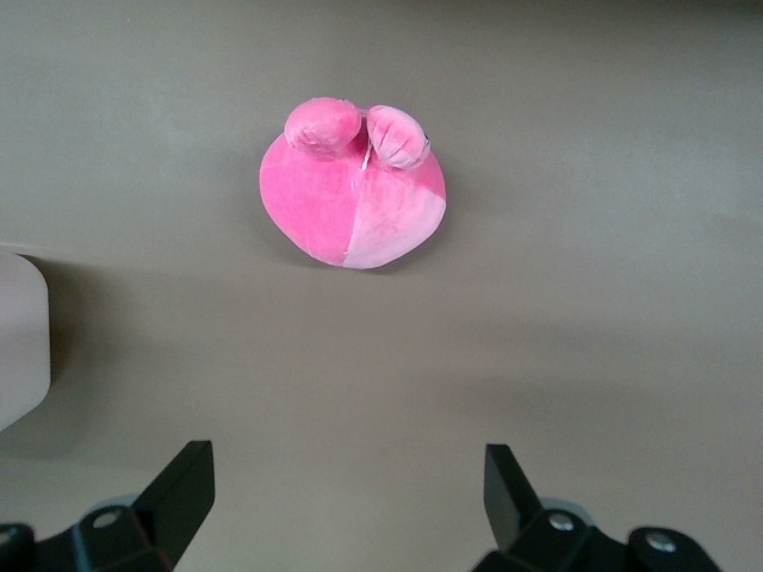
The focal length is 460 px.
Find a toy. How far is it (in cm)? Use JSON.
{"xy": [352, 198], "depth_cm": 39.0}
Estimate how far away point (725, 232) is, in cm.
54.6
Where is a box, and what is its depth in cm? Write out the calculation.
Pixel: (18, 340)
Edge pixels: (25, 259), (25, 414)
Span in the image = 414 - 259 = 155 px
Real span: about 17.6 cm
Depth = focal length * real span / span in the image = 460 * 17.6 / 155 = 52.2 cm
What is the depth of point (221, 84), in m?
0.51
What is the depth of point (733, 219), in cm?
54.3
